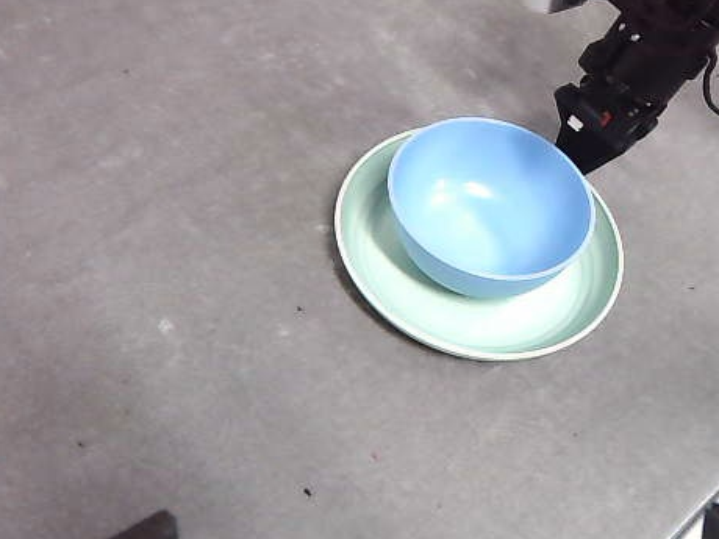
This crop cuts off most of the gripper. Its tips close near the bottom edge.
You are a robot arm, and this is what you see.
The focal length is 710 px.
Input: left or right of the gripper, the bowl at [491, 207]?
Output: right
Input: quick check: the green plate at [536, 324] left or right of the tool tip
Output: right
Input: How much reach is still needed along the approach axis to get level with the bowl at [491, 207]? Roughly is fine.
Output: roughly 41 cm
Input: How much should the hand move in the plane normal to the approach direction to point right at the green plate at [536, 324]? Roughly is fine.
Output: right by 6 cm, then down by 8 cm
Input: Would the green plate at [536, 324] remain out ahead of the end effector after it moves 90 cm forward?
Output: no
